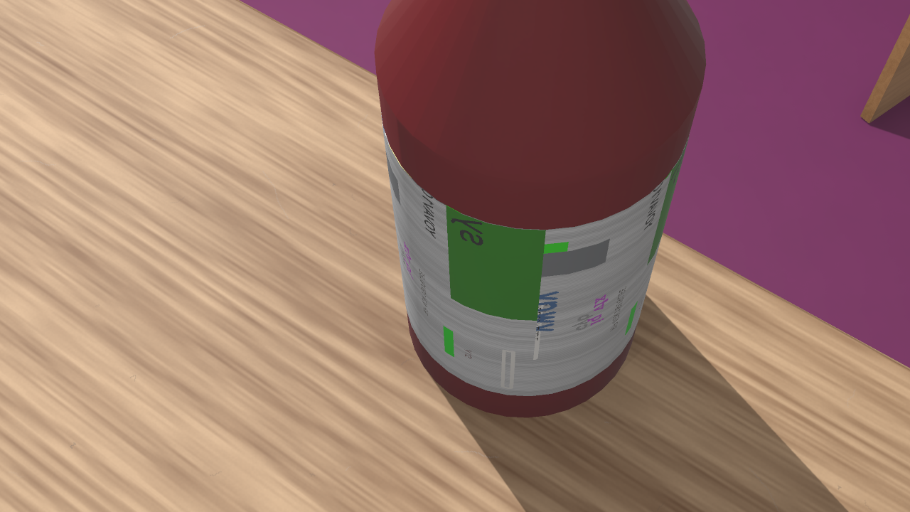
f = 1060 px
1. Depth estimate for the point at x=598, y=68, please. (Unit: cm) Leave out the unit.
18.6
2. Estimate the camera's range to the point at x=413, y=271. (Unit: cm) Leave out the unit.
25.3
3. What's the distance to the point at x=551, y=35 from the camera position (cm)? Leave out the unit.
18.2
4. Seen from the camera, which is farther off, the point at x=494, y=149 or the point at x=183, y=225?
point at x=183, y=225
5. What's the distance to the point at x=694, y=88 from the camera position (cm)? Leave out the unit.
20.3
6. What's the z-distance of the point at x=544, y=298 from the camera (cm)? Leave out the unit.
23.3
7. What is the direct line distance between the point at x=598, y=68 and the point at x=551, y=35 (cm)? Leave out the unit.
1.1
